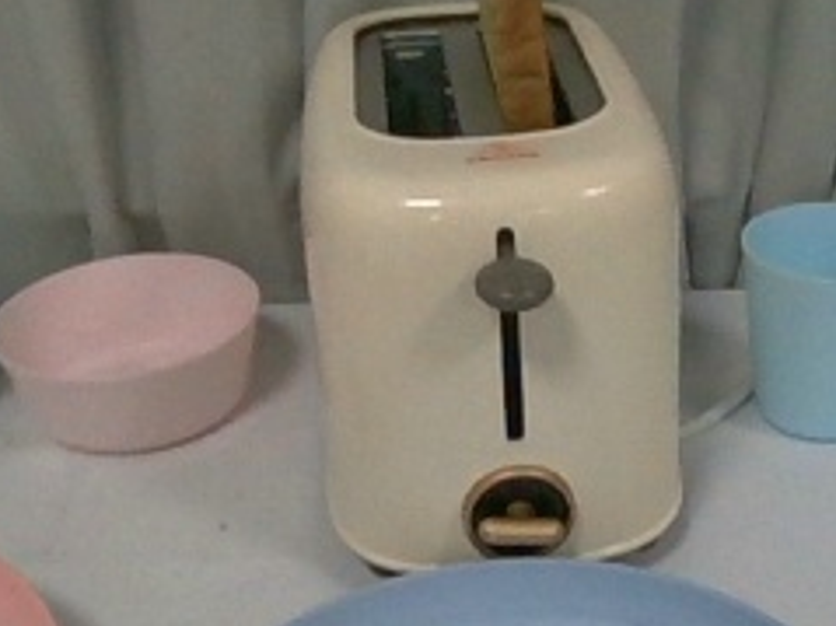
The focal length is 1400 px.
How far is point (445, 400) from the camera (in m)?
0.47
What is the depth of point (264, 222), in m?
0.68
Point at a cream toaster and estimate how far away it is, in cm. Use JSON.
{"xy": [494, 274], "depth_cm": 42.6}
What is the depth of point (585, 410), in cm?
47.7
